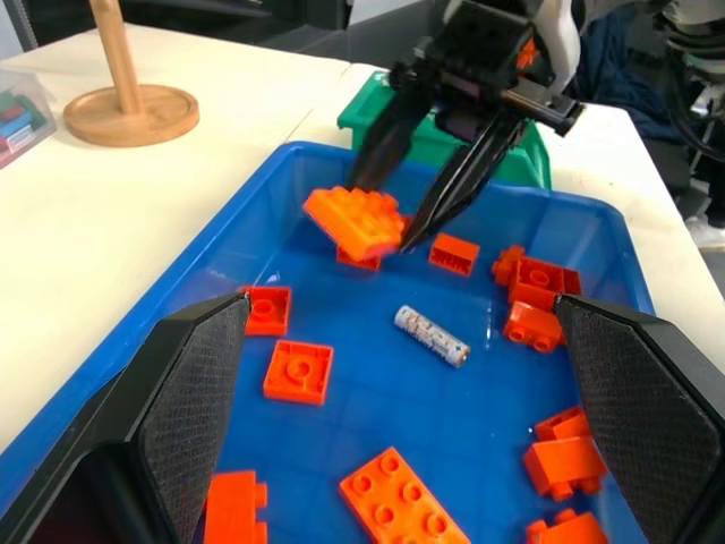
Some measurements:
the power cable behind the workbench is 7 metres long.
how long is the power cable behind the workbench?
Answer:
it's 7 metres long.
How far apart are the surface at (143,85) and the surface at (616,138) in real space, point to point? Give it in cm. Round it. Answer in JSON.
Answer:
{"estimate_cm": 57}
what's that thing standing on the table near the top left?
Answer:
a wooden post on a round base
Tell me how far it is between the surface at (614,391) and the battery at pixel (431,336). Give it in cm. Round it. Answer in JSON.
Answer:
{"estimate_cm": 17}
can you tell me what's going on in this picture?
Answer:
a robot gripper is holding an orange toy brick over a blue bin with more bricks and a battery in it, while another gripper's fingers show at the edges.
